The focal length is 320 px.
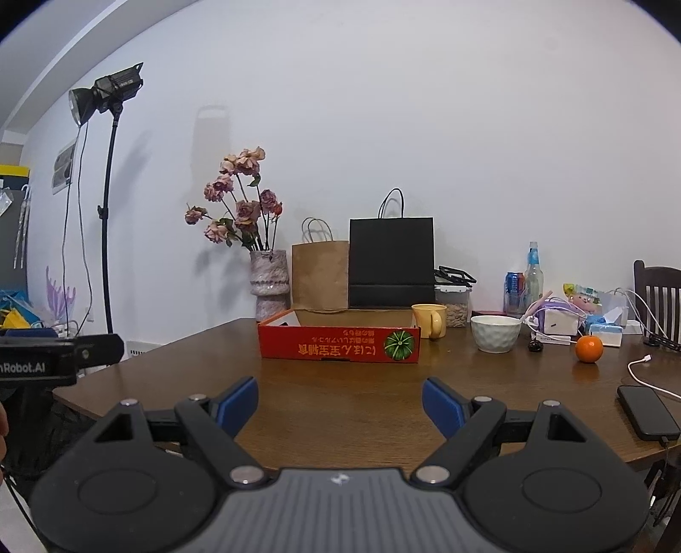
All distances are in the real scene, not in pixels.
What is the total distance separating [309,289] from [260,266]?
177mm

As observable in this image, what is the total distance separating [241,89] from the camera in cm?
105.2

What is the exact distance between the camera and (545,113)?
2.627 ft

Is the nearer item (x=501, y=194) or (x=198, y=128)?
(x=501, y=194)

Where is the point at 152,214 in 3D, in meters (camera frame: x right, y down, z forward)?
(-0.879, -0.432, 1.234)

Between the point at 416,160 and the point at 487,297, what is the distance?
1.667ft

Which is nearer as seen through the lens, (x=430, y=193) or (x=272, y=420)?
(x=272, y=420)

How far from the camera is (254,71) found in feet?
3.371

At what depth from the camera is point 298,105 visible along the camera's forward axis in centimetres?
101.2

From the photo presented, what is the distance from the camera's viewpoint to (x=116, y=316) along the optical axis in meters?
1.383

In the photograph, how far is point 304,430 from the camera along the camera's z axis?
1.193 feet

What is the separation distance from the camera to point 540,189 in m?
0.861

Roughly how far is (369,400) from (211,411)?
37.5 cm

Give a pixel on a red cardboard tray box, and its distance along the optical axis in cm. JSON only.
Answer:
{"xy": [339, 346], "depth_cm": 61.6}

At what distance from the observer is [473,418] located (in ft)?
0.260

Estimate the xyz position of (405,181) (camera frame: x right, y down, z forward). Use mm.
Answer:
(207, -414, 975)

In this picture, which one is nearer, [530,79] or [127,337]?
[530,79]

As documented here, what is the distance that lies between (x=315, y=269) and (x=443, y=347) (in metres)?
0.508
